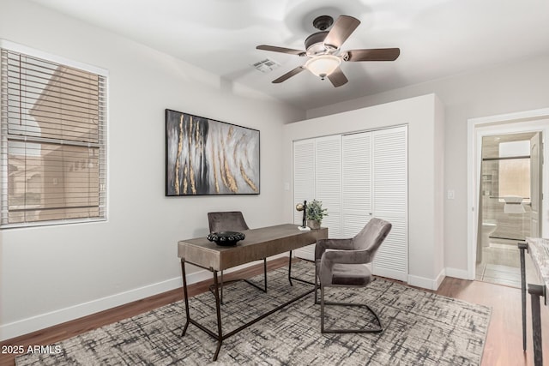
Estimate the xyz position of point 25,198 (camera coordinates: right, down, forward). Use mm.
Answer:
(-2066, 128, 2242)

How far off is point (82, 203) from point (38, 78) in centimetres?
114

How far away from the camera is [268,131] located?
445 centimetres

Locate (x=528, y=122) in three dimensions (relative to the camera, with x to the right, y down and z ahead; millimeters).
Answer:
(3131, -750, 3328)

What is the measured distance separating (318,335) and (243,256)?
0.91m

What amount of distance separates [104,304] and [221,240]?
1582 mm

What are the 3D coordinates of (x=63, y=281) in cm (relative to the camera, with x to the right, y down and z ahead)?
(-187, 87, 239)

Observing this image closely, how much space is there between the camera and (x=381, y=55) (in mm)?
2260

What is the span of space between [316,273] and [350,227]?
1607 millimetres

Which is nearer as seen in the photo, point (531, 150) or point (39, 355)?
point (39, 355)

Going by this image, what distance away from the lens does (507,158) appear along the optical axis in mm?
5160

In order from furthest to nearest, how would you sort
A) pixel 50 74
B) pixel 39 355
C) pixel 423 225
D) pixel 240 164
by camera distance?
pixel 240 164 > pixel 423 225 > pixel 50 74 > pixel 39 355

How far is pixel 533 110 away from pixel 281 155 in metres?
3.29

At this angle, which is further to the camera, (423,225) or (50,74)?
(423,225)

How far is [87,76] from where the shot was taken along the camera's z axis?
2574 mm

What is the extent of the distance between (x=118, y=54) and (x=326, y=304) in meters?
3.28

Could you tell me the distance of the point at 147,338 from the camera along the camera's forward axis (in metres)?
2.16

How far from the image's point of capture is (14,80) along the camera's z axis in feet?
7.19

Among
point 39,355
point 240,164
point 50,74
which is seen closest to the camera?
point 39,355

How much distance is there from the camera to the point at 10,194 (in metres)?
2.17

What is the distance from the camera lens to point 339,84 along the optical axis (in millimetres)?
2818

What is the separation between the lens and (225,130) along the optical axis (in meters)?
3.74
